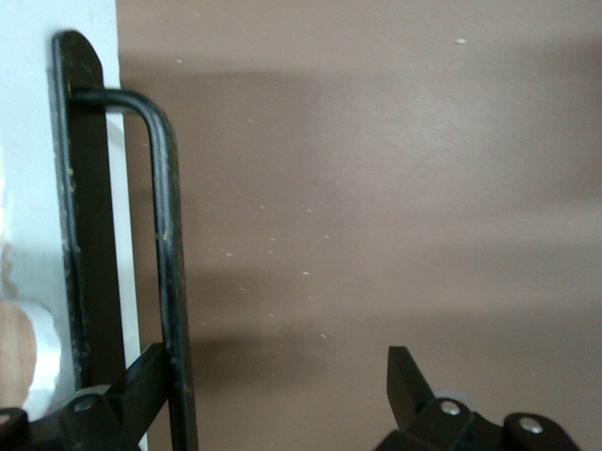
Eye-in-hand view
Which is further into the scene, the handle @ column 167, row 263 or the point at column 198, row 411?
the point at column 198, row 411
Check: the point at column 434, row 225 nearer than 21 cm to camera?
no
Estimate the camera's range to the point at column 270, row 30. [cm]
27.7 cm
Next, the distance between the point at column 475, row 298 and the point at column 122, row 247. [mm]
276 mm
